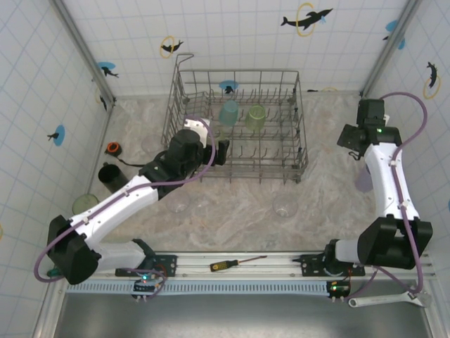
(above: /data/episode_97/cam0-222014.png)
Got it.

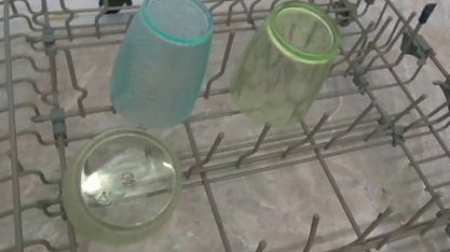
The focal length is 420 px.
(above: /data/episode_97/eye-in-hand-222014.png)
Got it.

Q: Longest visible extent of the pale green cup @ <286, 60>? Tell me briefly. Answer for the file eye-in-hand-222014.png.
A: I'd guess 11.3 centimetres.
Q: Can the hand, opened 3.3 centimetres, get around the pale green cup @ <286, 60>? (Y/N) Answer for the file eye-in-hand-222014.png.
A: N
